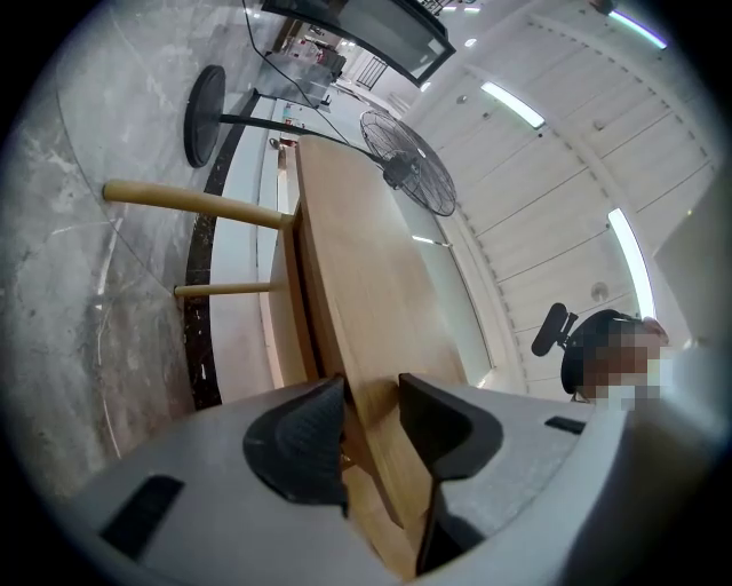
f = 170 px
**Could you estimate how far the surface at (509, 193) is from the camera? Measure in centimeters.**
172 cm

**Along the viewing direction, how far away is the surface at (526, 272)? Measure in centimeters.**
170 cm

**Give the depth of the surface at (437, 267) relative to the camera. Measure in centimeters.**
186 cm

**closest to cam between the surface at (215, 331) and the surface at (456, 175)?**
the surface at (215, 331)

**I want to know how far the surface at (526, 272) is from the surface at (514, 373). Measure in centimeters.**
129 cm

**Guess how far the surface at (514, 373) is from the lens. Measure in centimeters.**
166 cm

